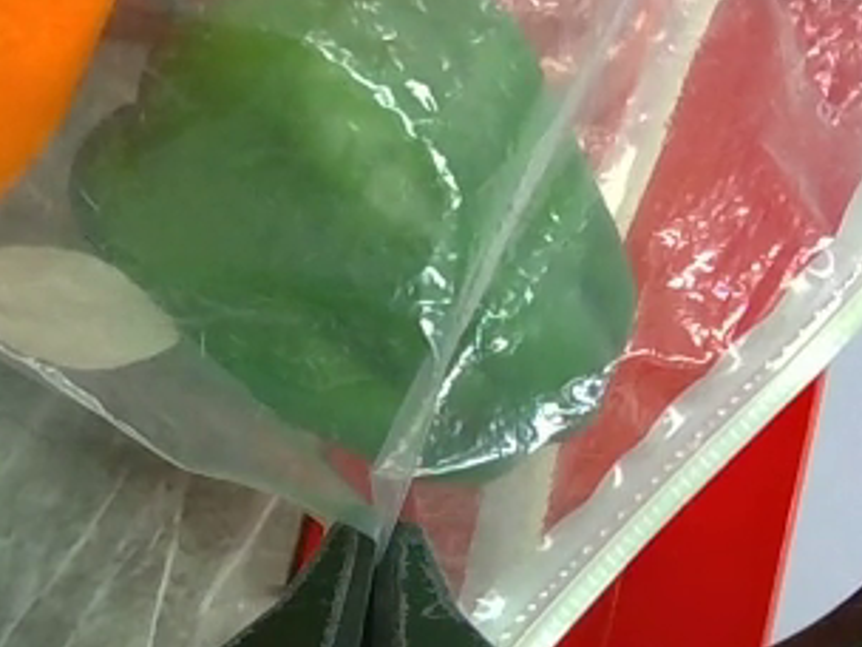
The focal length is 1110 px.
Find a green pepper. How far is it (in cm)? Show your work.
Pixel: (324, 148)
Opposite edges: (186, 14), (589, 418)
Span in pixels = √((589 − 186)² + (418 − 14)²) = 571 px
True span ≈ 7.9 cm
Depth = focal length × true span ÷ span in pixels = 1110 × 7.9 ÷ 571 = 15.4 cm
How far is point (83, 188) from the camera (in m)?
0.15
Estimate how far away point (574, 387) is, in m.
0.16
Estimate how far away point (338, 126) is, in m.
0.14
